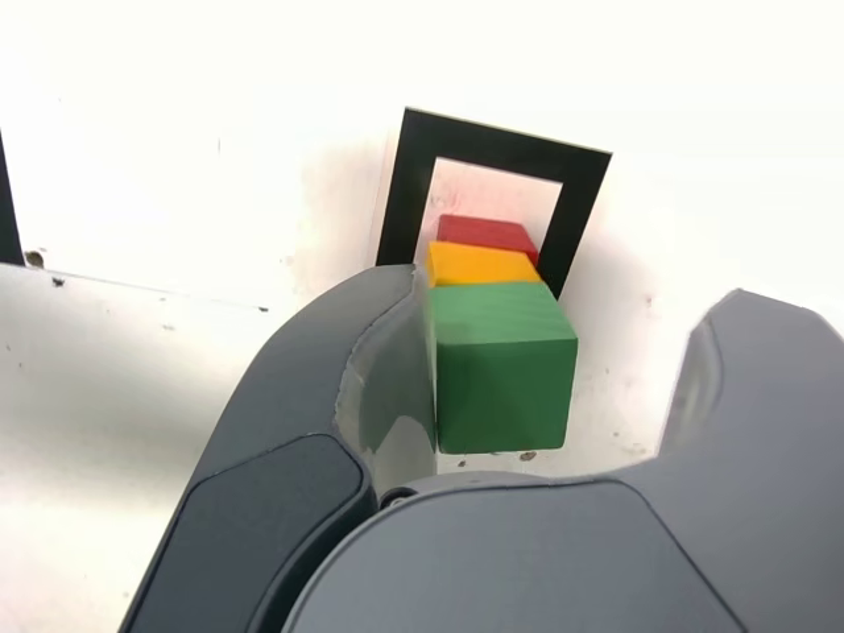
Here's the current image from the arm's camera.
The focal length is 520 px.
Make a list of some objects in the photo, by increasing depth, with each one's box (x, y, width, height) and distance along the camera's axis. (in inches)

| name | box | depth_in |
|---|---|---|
| black square frame | [376, 108, 236, 189] | 9.0 |
| red cube | [437, 214, 101, 52] | 9.1 |

